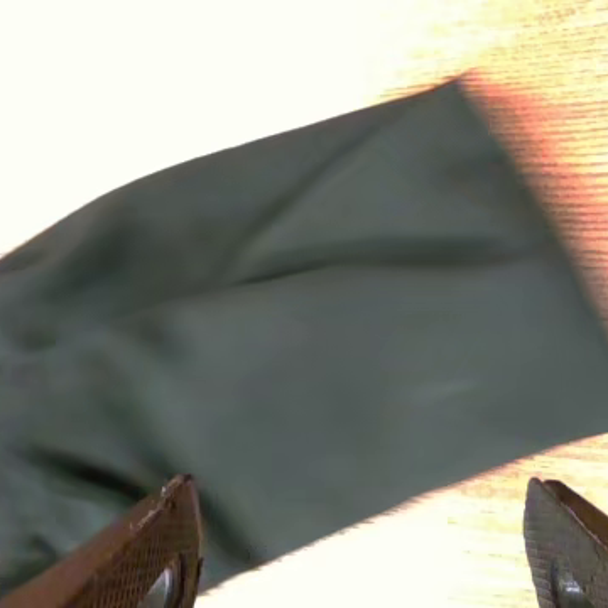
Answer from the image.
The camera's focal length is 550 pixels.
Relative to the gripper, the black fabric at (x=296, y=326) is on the left.
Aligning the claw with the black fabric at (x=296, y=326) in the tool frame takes 31 mm left and 26 mm down.
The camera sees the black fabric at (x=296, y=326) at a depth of 213 mm.
